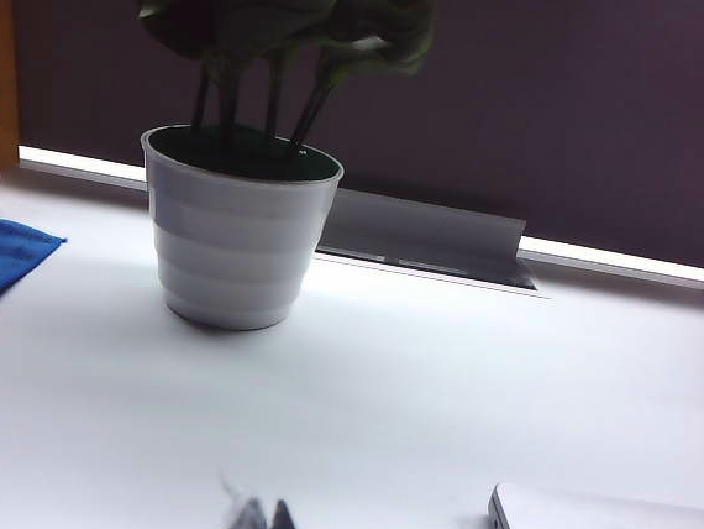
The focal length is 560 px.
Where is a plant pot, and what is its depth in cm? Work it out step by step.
Position in the image: (236, 237)
Opposite edges: (153, 221), (315, 247)
Size in pixels = √((315 - 153)² + (247 - 221)²) = 164 px
Real size ≈ 12.5 cm
Depth = focal length · real size / size in pixels = 560 · 12.5 / 164 = 42.7 cm
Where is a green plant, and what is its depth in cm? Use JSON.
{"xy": [362, 36], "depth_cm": 33.5}
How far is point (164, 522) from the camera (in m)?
0.279
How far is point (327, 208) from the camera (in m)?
0.440
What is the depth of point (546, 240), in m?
0.768
